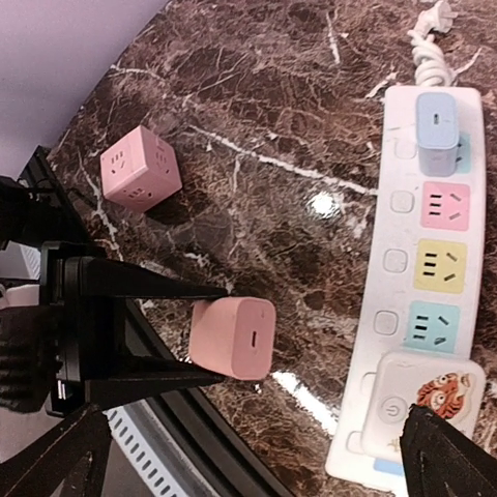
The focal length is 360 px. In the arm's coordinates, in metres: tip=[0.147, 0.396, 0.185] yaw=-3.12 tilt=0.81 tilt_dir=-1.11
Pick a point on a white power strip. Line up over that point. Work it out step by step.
White power strip: at (420, 302)
Going straight down, the gripper lands at: (346, 380)
Offset right in the image ≈ 0.053 m
Offset up in the image ≈ 0.049 m
Image right, in the arm's axes = (cos(yaw), sin(yaw)) = (cos(-3.12), sin(-3.12)) = (-1.000, -0.022)
Image up, in the arm's axes = (-sin(yaw), cos(yaw)) = (0.022, -1.000)
Move = offset right × image right + offset up × image up = 0.053 × (-1.000, -0.022) + 0.049 × (0.022, -1.000) = (-0.052, -0.050) m
New position = tip + move = (0.147, 0.396) + (-0.052, -0.050) = (0.095, 0.346) m
Distance to move = √((-0.052)² + (-0.050)²) = 0.072 m
Lined up before the move (within 0.02 m)? 0.072 ≥ 0.02, so no
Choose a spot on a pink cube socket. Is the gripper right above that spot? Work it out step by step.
Pink cube socket: at (139, 166)
Going straight down, the gripper lands at: (346, 380)
Offset right in the image ≈ -0.171 m
Offset up in the image ≈ 0.184 m
Image right, in the arm's axes = (cos(yaw), sin(yaw)) = (cos(-3.12), sin(-3.12)) = (-1.000, -0.022)
Image up, in the arm's axes = (-sin(yaw), cos(yaw)) = (0.022, -1.000)
Move = offset right × image right + offset up × image up = -0.171 × (-1.000, -0.022) + 0.184 × (0.022, -1.000) = (0.175, -0.180) m
New position = tip + move = (0.147, 0.396) + (0.175, -0.180) = (0.322, 0.216) m
Distance to move = √(0.175² + (-0.180)²) = 0.251 m
Lined up (within 0.02 m)? 0.251 ≥ 0.02, so no
